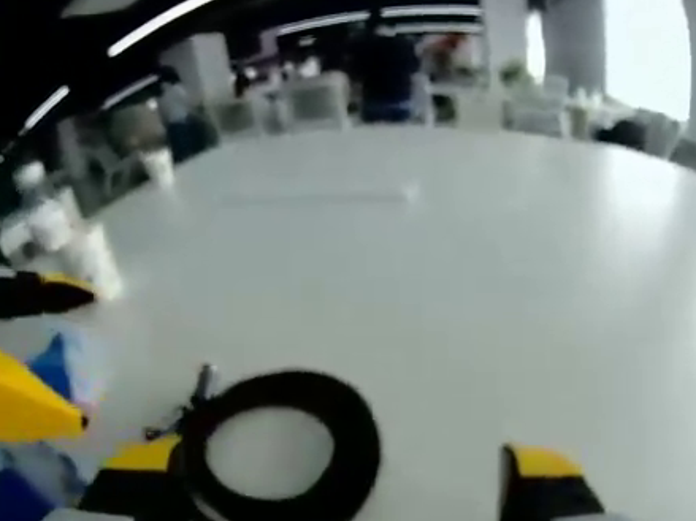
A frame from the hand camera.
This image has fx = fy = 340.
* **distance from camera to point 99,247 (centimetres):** 28
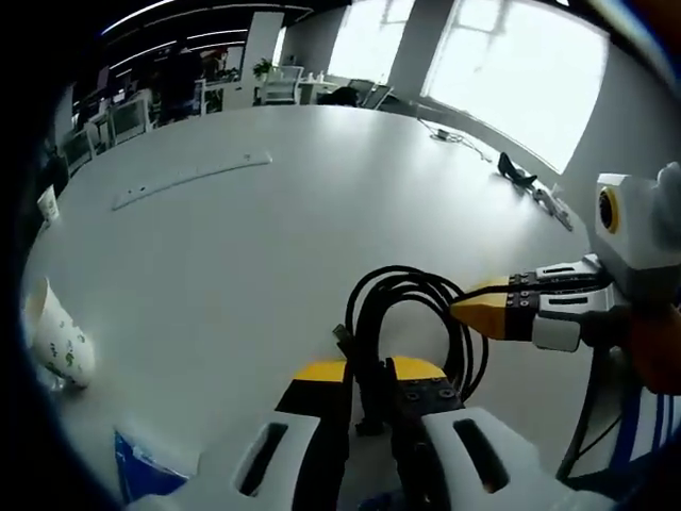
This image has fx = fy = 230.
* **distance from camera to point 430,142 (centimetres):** 68
